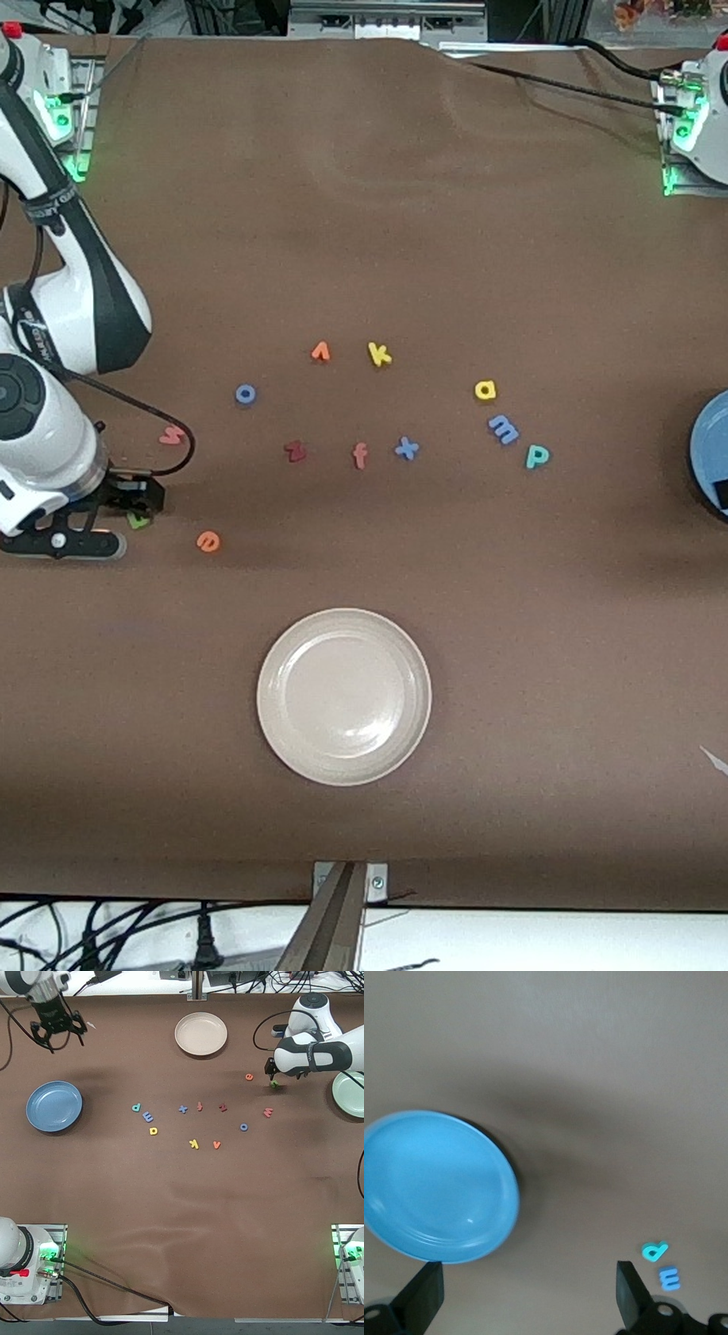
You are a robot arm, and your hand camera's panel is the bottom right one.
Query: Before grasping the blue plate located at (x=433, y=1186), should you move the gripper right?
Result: No
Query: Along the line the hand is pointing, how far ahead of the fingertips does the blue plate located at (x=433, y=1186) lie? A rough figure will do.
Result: Roughly 20 cm ahead of the tips.
